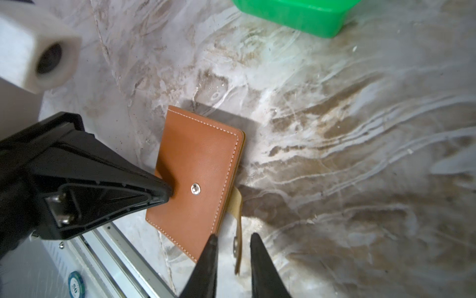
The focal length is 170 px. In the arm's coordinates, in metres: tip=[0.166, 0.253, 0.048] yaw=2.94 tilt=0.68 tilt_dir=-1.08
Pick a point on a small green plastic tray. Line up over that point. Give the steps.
Small green plastic tray: pixel (319, 20)
Going straight down, the gripper lands at: (256, 222)
Offset right in the image ≈ 0.044 m
Offset up in the image ≈ 0.114 m
Image right, in the arm's axes = (cos(yaw), sin(yaw)) = (cos(2.94), sin(2.94)) = (-0.980, 0.200)
Image up, in the arm's axes = (-sin(yaw), cos(yaw)) = (-0.200, -0.980)
Move = offset right × image right + offset up × image up = 0.044 × (-0.980, 0.200) + 0.114 × (-0.200, -0.980) = (-0.066, -0.103) m
Goal = tip + move = (0.166, 0.253) + (-0.066, -0.103) = (0.100, 0.150) m
Length of the move = √((-0.066)² + (-0.103)²) = 0.122 m
Already lined up (within 0.02 m)? 0.122 ≥ 0.02, so no
